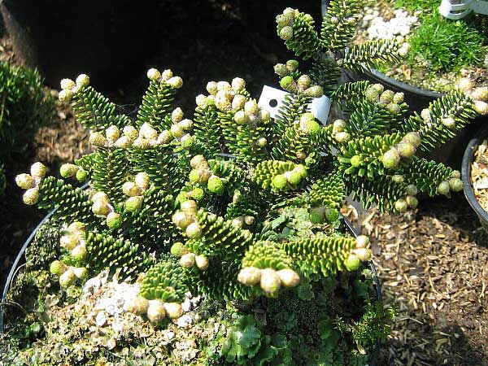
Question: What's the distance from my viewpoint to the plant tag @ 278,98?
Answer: 404 mm

